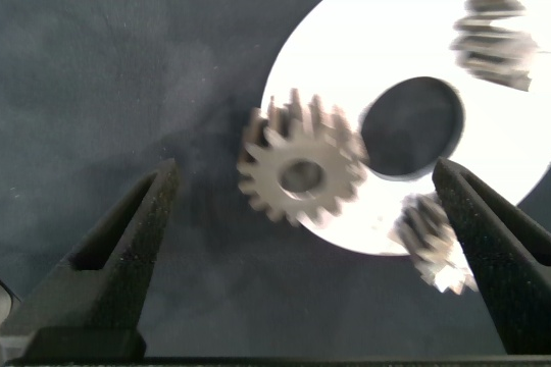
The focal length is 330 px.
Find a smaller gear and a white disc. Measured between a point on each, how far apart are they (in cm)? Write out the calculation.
Smaller gear: at (303, 152), depth: about 10.6 cm
White disc: at (364, 45), depth: about 13.6 cm
Gap across the image: about 5.5 cm
Depth gap = 13.6 - 10.6 = 3.0 cm
Distance = sqrt(gap across the image^2 + depth gap^2) = sqrt(5.5^2 + 3.0^2) = 6.3 cm
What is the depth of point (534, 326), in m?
0.075
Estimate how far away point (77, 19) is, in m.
0.137
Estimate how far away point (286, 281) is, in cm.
20.1
